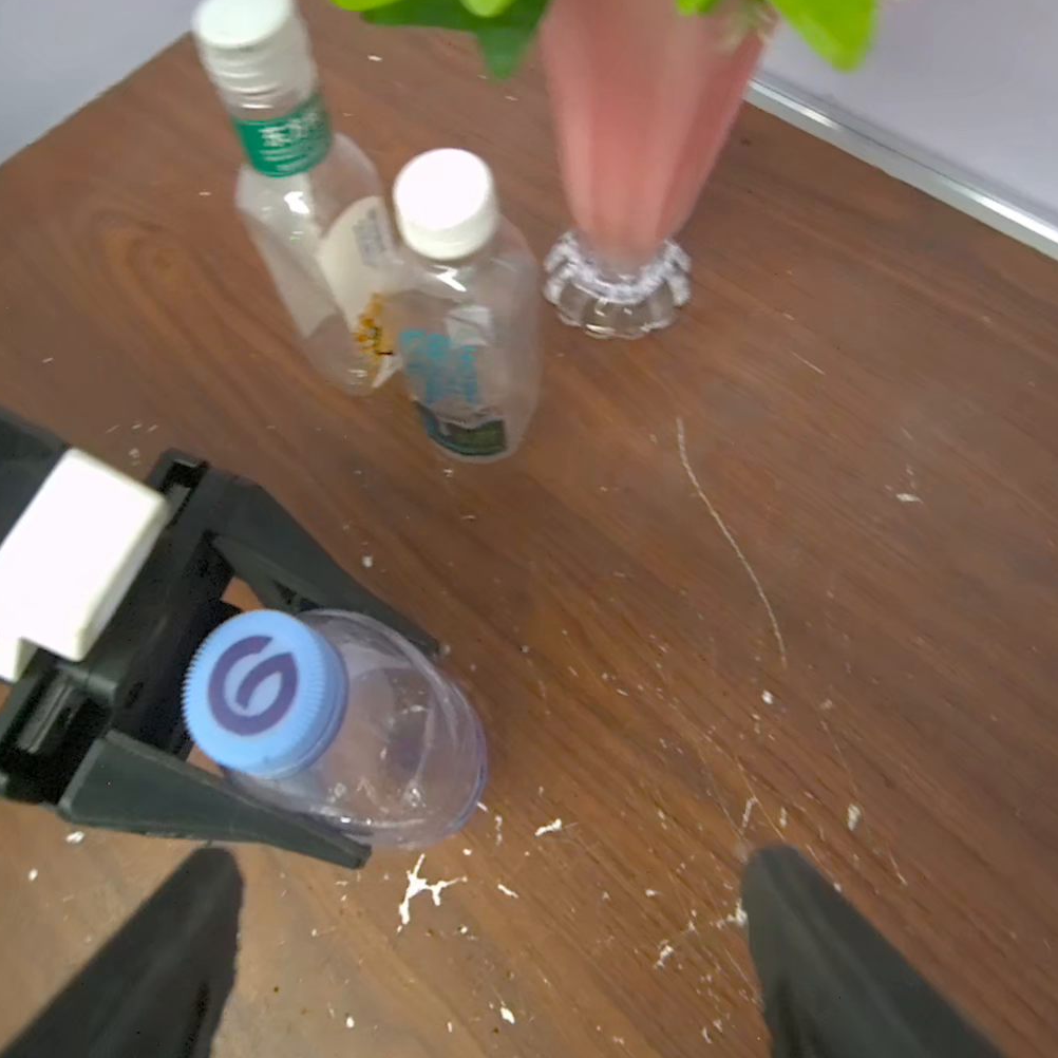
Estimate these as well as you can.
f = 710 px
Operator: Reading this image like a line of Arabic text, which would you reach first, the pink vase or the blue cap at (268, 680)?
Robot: the pink vase
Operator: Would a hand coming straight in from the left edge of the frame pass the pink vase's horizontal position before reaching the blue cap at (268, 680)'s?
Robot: no
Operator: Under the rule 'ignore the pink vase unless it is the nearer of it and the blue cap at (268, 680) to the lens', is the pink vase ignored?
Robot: yes
